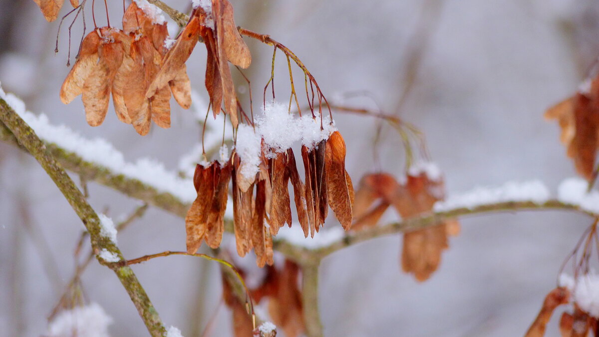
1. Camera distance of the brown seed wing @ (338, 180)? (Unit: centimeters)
In this image, the depth of the brown seed wing @ (338, 180) is roughly 20.5 centimeters.
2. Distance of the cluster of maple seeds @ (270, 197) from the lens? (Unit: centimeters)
The cluster of maple seeds @ (270, 197) appears at a camera distance of 19.2 centimeters.
